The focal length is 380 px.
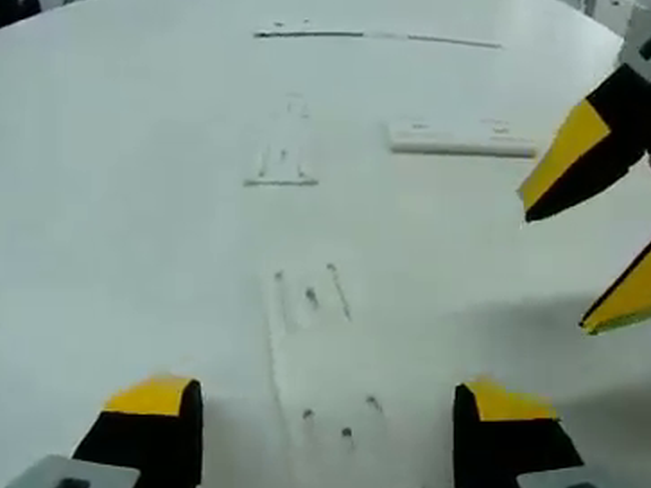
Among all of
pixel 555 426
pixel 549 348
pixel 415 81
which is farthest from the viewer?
pixel 415 81

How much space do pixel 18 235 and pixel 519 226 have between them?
0.296 m

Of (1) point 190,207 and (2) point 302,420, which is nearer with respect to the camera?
(2) point 302,420

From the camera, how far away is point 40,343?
5.42 inches

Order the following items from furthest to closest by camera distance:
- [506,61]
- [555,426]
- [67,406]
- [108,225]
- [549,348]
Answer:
[506,61], [108,225], [549,348], [67,406], [555,426]

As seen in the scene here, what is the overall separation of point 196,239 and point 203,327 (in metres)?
0.051

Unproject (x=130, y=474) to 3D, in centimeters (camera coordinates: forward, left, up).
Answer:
(5.6, 3.6, -4.5)

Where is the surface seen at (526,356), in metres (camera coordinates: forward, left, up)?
(0.140, -0.084, -0.049)

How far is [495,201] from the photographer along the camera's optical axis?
202 mm

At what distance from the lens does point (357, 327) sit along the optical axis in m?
0.152

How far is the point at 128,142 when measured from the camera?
0.241 meters

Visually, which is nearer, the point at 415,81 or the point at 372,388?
the point at 372,388

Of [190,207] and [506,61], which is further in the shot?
[506,61]

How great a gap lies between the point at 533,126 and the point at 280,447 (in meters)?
0.281

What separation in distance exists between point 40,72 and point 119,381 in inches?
18.94

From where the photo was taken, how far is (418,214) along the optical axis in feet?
0.642

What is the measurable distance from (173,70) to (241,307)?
28.1 cm

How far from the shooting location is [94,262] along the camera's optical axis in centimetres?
17.1

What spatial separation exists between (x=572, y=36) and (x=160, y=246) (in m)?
0.696

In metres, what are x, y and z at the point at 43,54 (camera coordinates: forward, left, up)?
(0.430, 0.456, 0.291)

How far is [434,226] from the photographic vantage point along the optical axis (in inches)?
7.47

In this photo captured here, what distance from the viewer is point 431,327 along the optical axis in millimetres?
152

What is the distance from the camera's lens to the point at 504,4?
1.935 ft
